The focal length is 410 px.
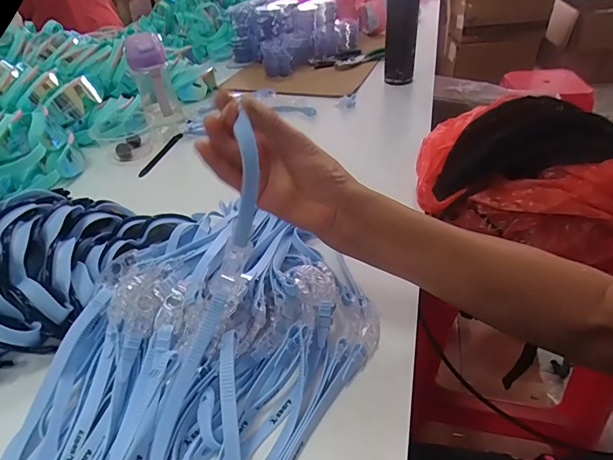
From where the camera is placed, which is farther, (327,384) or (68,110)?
(68,110)

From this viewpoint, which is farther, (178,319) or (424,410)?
(424,410)

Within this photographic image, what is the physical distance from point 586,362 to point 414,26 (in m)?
0.70

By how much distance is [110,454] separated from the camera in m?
0.32

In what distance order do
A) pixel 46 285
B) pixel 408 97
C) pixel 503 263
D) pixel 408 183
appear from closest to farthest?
pixel 503 263
pixel 46 285
pixel 408 97
pixel 408 183

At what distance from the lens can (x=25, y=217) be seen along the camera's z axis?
1.482 feet

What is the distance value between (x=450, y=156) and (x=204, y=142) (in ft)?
1.07

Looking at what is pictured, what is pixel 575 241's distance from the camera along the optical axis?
1.479ft

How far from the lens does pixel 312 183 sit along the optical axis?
341 mm

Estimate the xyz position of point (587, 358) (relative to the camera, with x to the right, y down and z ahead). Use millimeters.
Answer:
(250, 114, 367)

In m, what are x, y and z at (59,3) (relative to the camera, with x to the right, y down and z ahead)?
(-0.950, -0.870, 1.582)

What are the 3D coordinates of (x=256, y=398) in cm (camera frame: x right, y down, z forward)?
(-4.3, 14.6, 35.6)

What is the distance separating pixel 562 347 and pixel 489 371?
52.7 centimetres

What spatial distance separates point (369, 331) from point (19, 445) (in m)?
0.32

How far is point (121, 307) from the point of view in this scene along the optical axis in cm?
38.9

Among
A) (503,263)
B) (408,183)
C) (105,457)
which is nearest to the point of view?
(105,457)

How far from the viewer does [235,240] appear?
338 millimetres

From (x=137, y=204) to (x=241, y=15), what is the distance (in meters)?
0.61

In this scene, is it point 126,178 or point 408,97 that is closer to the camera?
point 126,178

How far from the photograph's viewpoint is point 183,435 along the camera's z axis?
0.33 metres

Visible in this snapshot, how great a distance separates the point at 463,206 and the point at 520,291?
0.16 m

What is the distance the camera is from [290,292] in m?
0.41

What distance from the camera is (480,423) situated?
66.9 centimetres
